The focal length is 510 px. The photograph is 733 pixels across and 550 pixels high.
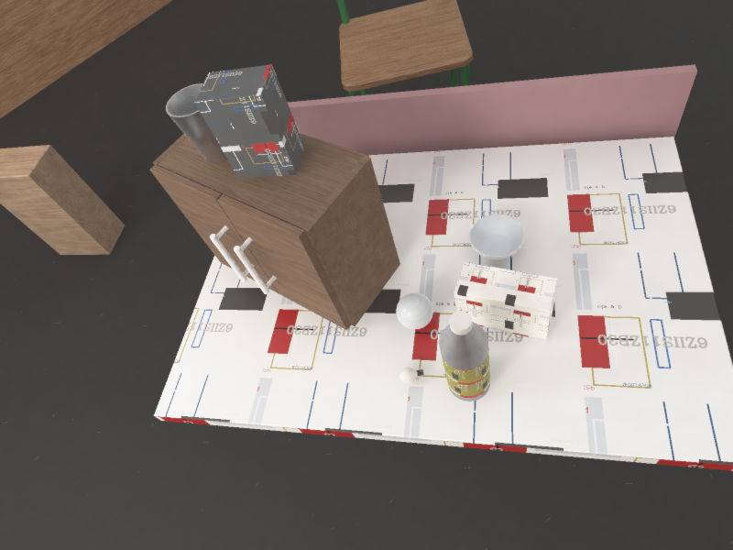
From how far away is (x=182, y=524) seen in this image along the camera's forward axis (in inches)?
57.62

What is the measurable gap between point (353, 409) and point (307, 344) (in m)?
0.160

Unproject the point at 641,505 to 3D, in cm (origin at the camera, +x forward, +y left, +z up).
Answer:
(124.9, -67.1, -56.1)

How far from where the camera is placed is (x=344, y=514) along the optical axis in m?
1.384

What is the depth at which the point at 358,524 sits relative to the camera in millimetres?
1363

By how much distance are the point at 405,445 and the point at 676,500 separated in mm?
678

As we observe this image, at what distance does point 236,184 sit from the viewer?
0.821 m

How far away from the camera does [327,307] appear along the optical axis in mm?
912

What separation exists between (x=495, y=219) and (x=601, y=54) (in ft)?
5.476

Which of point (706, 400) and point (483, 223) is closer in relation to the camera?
point (706, 400)

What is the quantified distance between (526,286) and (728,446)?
1.148 ft

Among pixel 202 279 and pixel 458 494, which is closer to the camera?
pixel 458 494

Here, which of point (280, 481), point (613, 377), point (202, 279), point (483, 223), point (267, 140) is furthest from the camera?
point (202, 279)

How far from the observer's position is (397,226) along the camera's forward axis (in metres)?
1.073

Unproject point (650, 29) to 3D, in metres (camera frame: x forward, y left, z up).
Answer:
(2.236, -1.241, 1.069)

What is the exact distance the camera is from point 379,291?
98.6 cm

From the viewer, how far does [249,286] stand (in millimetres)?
1068
